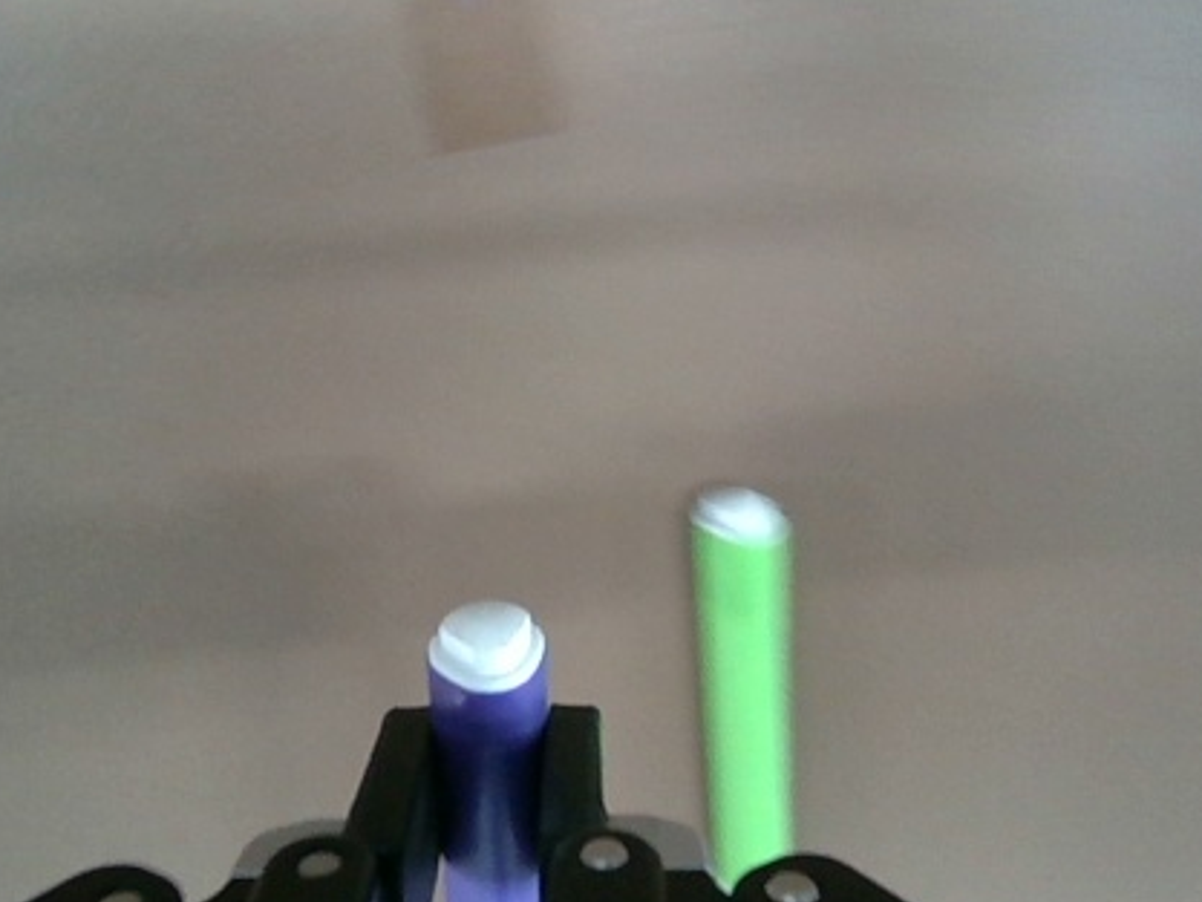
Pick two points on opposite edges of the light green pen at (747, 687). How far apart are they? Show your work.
Real span ≈ 1.9 cm
Edge pixels: (701, 689), (790, 687)
Apparent span = √((790 − 701)² + (689 − 687)²) = 89 px
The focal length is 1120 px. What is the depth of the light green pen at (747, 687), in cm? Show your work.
Depth = focal length × real span / apparent span = 1120 × 1.9 / 89 = 23.9 cm
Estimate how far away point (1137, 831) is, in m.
0.261
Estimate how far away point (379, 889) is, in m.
0.119
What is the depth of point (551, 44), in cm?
19.6
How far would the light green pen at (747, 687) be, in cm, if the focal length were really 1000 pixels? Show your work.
Depth = focal length × real span / apparent span = 1000 × 1.9 / 89 = 21.3 cm
